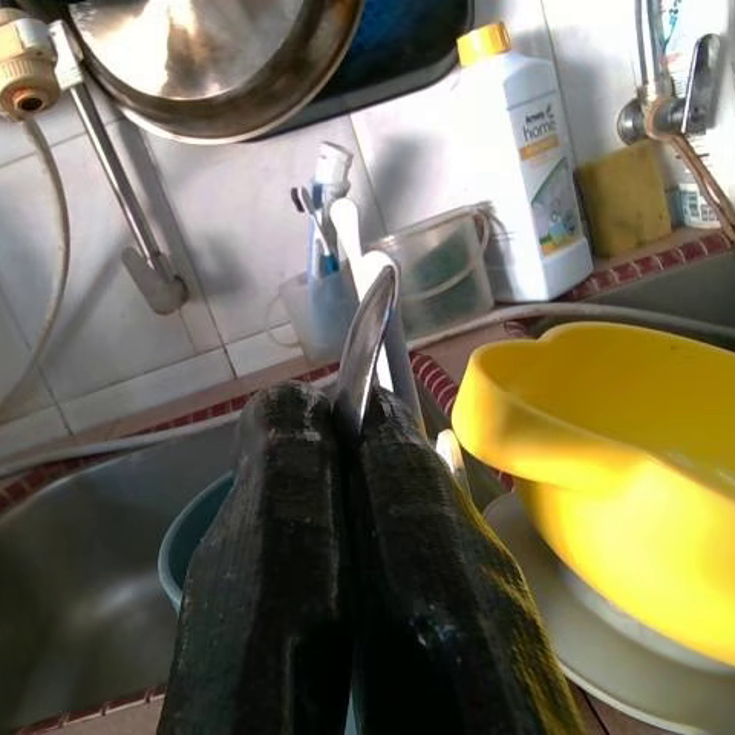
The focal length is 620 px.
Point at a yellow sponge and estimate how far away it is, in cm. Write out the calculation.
Position in the image: (623, 195)
Endpoints: (615, 152), (634, 249)
Size in pixels = sqrt((634 - 615)^2 + (249 - 152)^2) = 99 px
Physical size: about 9.1 cm
Depth = focal length * physical size / size in pixels = 620 * 9.1 / 99 = 57.0 cm
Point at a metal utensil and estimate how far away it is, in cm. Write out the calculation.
Position in the image: (198, 69)
Endpoints: (94, 71), (334, 71)
Size in pixels = 334 - 94 = 240 px
Physical size: about 20.4 cm
Depth = focal length * physical size / size in pixels = 620 * 20.4 / 240 = 52.7 cm
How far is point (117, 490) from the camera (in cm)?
58.2
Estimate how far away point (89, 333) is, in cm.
63.2
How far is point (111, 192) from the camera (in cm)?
59.2
